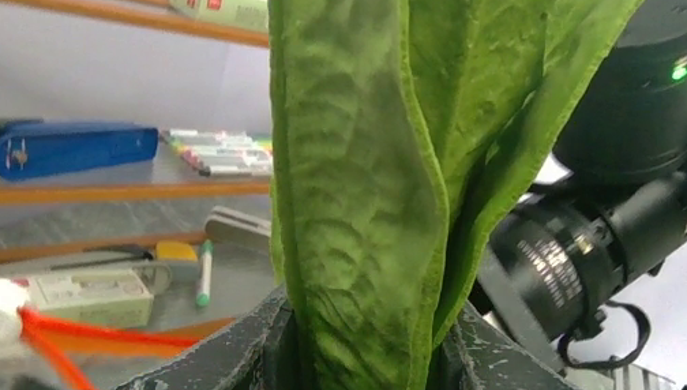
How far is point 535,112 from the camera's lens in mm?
93

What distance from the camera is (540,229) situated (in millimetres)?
227

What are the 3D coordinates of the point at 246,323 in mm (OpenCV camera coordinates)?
(-17, 23, 106)

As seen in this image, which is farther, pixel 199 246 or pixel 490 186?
pixel 199 246

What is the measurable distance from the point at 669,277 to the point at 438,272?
78.8 centimetres

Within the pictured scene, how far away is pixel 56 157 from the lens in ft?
1.64

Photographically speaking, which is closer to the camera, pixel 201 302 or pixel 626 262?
pixel 626 262

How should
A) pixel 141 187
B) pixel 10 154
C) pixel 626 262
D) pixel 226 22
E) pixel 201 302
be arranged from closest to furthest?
pixel 626 262
pixel 10 154
pixel 141 187
pixel 226 22
pixel 201 302

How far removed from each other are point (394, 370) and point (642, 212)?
0.581ft

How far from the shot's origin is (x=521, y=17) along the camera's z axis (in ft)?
0.28

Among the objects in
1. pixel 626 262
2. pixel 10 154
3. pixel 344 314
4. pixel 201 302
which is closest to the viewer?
pixel 344 314

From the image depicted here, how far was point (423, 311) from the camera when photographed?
0.306ft

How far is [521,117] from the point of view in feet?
0.31

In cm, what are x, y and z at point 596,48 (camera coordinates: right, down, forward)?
(4.0, -2.3, 9.0)

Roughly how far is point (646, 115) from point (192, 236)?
1.963 ft

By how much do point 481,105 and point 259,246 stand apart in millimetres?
684

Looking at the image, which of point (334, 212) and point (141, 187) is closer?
point (334, 212)

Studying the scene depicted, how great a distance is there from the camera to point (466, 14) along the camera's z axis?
0.267 feet

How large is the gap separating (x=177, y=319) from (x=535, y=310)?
467mm

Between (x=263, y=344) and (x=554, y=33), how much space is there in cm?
6.8

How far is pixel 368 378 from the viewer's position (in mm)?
102

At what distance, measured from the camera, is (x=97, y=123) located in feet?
1.80

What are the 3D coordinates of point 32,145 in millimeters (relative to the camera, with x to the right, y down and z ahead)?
(-241, -38, 482)
